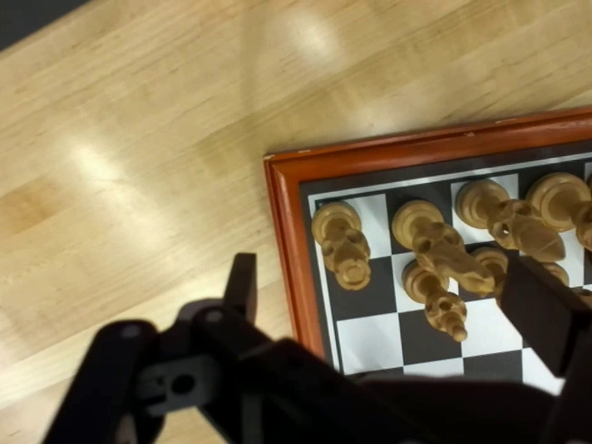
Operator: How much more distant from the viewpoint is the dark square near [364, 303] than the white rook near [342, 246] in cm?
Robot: Roughly 7.2 cm.
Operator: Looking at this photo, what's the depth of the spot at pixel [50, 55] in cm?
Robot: Roughly 27.1 cm.
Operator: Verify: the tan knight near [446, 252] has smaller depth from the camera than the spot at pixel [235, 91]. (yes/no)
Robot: Yes.
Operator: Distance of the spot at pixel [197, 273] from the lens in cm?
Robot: Roughly 30.9 cm.
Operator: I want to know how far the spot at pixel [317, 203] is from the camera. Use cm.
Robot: Roughly 27.5 cm.
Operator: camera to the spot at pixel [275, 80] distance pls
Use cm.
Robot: Roughly 27.5 cm.
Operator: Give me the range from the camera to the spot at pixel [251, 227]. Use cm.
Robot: Roughly 30.1 cm.
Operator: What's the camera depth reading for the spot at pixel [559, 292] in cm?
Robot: Roughly 12.8 cm.
